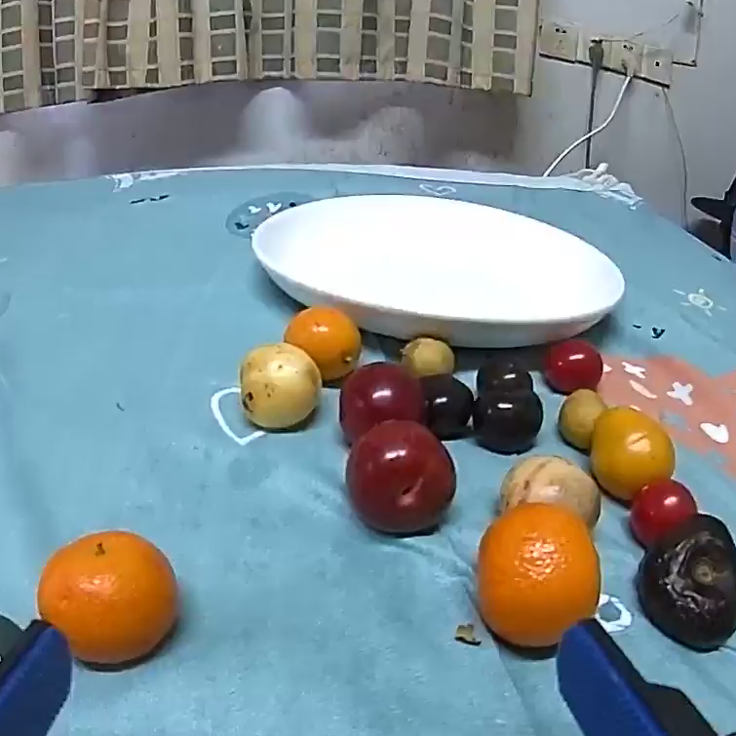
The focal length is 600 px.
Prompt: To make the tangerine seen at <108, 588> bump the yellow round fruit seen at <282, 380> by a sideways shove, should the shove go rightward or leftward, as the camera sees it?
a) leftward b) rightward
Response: b

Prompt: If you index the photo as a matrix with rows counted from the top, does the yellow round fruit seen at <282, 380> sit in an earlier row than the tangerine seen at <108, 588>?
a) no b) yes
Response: b

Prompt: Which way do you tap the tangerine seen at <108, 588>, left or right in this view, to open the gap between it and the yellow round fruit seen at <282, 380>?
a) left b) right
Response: a

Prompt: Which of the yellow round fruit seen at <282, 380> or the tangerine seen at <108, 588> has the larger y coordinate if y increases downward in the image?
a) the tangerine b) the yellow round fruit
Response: a

